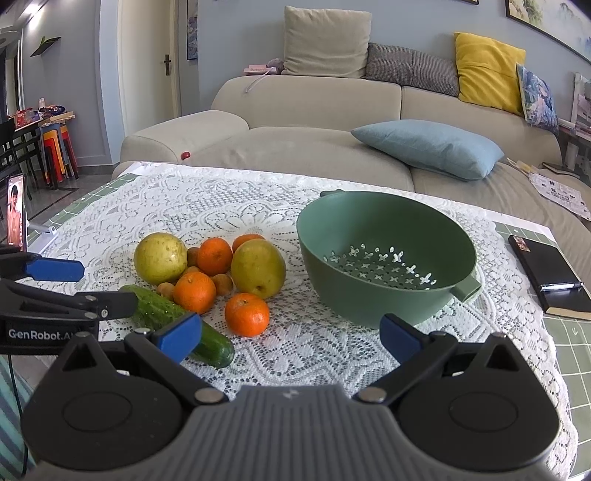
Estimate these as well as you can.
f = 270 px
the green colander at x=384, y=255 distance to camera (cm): 37.2
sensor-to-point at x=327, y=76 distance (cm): 118.9
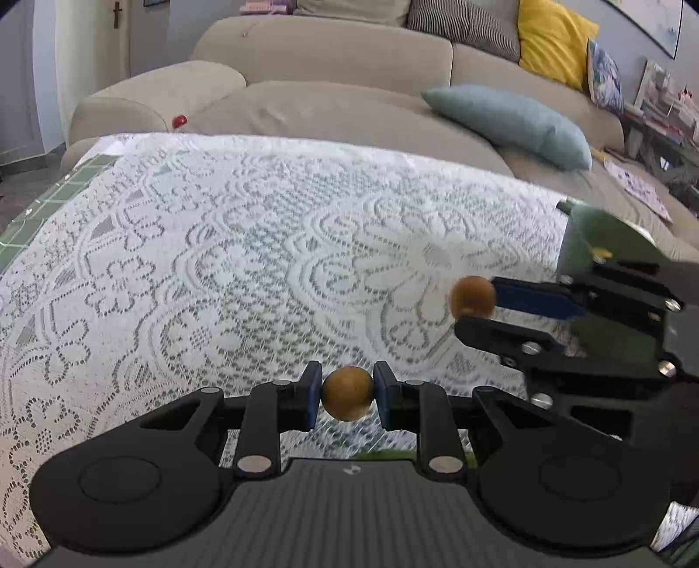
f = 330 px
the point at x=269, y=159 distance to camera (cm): 40.4
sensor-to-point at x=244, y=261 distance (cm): 25.3
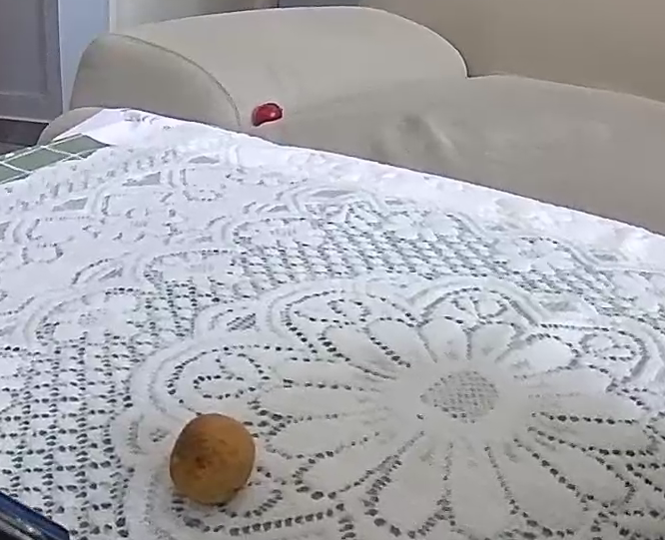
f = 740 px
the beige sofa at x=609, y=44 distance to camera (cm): 115.0
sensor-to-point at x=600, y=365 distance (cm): 31.7
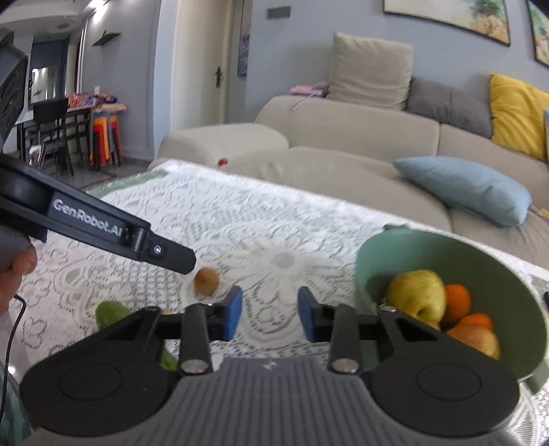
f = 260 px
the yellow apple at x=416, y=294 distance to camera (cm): 19.3
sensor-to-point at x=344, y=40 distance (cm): 104.8
